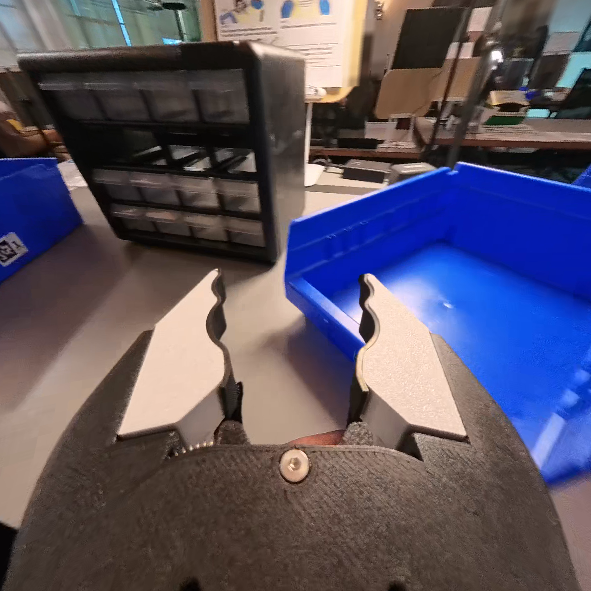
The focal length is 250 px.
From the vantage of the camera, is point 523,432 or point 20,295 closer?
point 523,432

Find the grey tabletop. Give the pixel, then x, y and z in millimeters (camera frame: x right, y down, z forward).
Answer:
(96,303), at (-232, 10, 289)

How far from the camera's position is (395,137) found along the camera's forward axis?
162.8cm

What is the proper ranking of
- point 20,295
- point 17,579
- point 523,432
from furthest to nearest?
point 20,295
point 523,432
point 17,579

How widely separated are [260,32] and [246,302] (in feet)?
1.947

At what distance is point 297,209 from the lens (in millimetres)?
388

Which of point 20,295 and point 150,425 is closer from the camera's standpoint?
point 150,425

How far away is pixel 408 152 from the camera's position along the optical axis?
1482 millimetres

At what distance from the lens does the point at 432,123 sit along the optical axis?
171.4 cm

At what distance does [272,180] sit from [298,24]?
1.536 feet

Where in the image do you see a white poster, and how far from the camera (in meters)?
(287, 22), 0.491 meters

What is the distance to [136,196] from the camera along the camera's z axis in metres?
0.339

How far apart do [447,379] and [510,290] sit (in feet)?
0.982

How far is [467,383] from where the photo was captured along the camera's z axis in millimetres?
73

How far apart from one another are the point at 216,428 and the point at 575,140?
2129mm

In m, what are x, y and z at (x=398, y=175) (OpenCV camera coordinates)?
(0.187, -0.217, 0.449)

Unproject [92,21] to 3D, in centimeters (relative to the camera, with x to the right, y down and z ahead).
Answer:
(-406.1, -549.0, 496.1)

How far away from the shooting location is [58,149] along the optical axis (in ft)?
6.324

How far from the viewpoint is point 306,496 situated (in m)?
0.046
